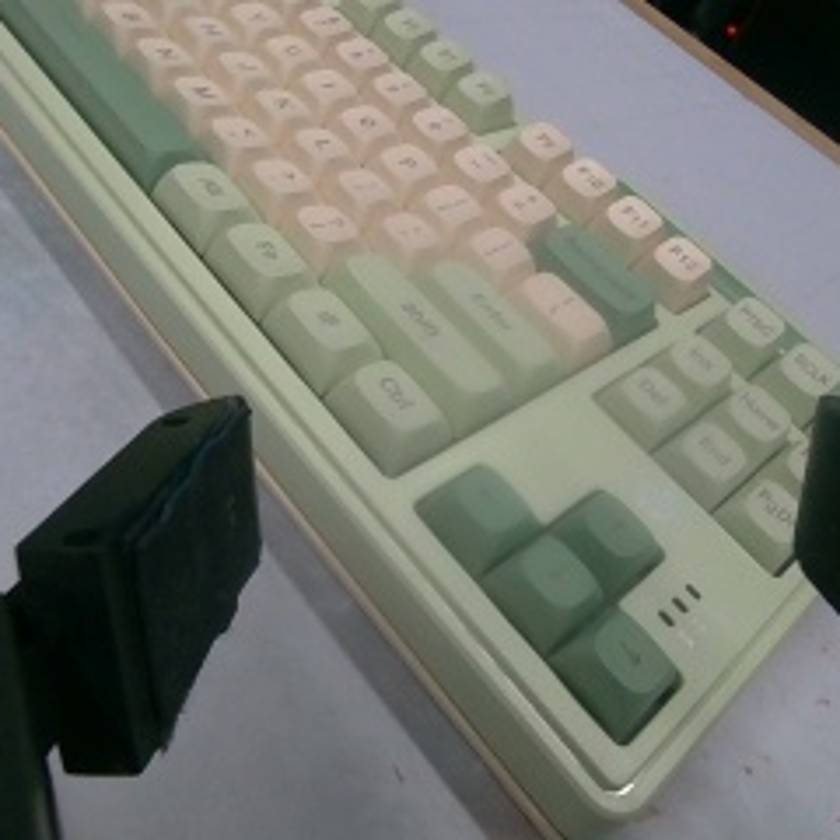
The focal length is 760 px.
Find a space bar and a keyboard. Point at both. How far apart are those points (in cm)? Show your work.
Space bar: at (141, 131), depth ~ 18.3 cm
Keyboard: at (533, 393), depth ~ 17.5 cm
Offset across the image ~ 11.3 cm
Depth offset = 18.3 - 17.5 = 0.8 cm
Total distance = sqrt(offset across the image**2 + depth offset**2) = sqrt(11.3**2 + 0.8**2) = 11.3 cm
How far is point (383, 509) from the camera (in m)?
0.146
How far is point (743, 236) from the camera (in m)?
0.322
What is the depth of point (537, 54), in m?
0.374
